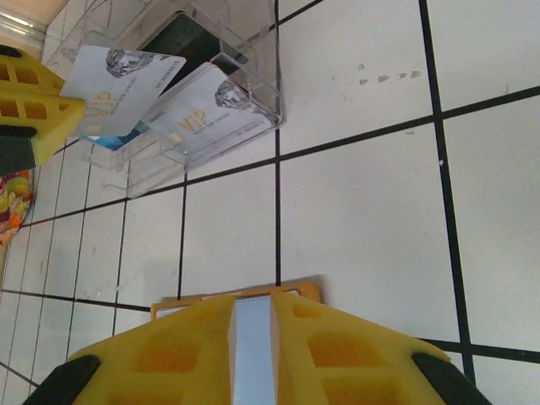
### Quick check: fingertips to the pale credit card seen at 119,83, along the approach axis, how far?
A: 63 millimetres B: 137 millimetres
B

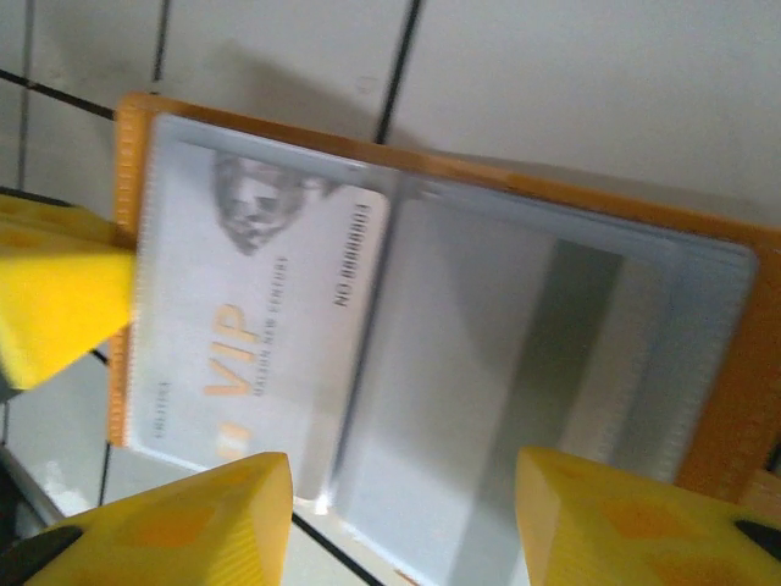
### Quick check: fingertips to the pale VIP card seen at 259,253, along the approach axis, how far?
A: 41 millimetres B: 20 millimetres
A

